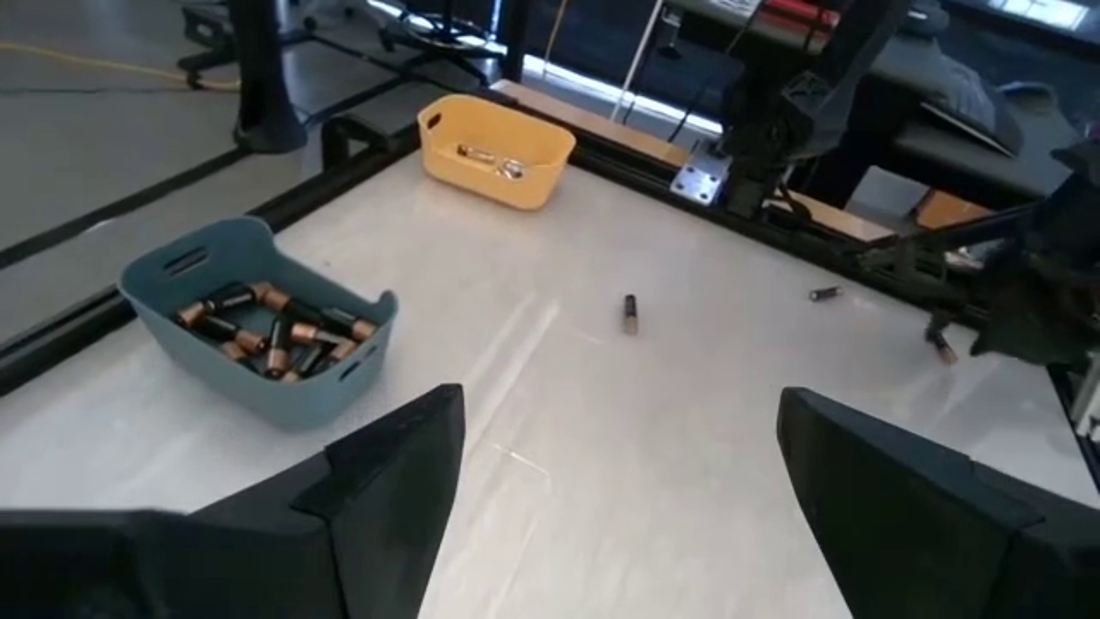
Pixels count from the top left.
End to end, the blue bin spans about 16.5 centimetres.
